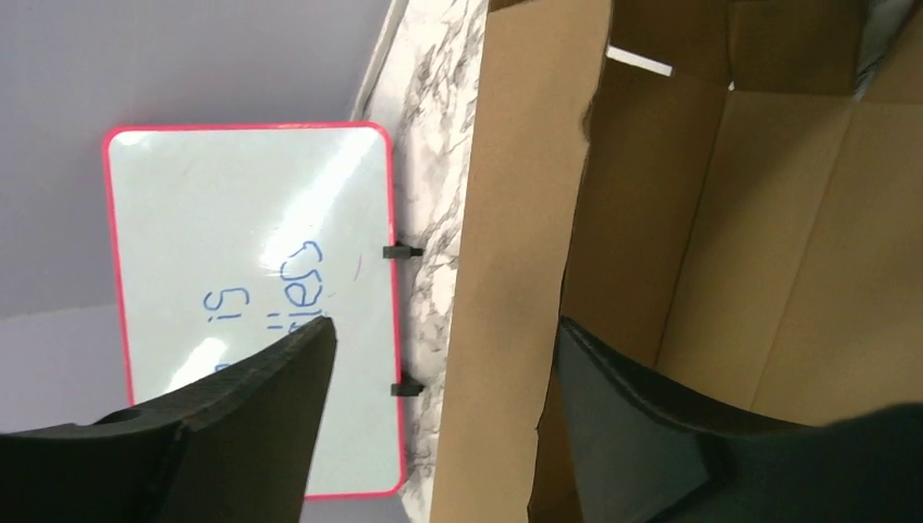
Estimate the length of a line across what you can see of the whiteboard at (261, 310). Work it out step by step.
Actual size ≈ 29.3 cm
Endpoints: (122, 317), (395, 305)
Size in pixels = √((395 - 122)² + (317 - 305)²) = 273 px
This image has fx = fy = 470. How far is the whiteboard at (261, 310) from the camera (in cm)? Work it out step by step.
Distance = focal length × actual size / size in pixels = 470 × 29.3 / 273 = 50.4 cm
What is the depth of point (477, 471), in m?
0.182
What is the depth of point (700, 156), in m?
0.274
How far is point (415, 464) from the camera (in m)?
0.556
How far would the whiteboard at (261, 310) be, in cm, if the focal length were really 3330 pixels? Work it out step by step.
Distance = focal length × actual size / size in pixels = 3330 × 29.3 / 273 = 357.4 cm
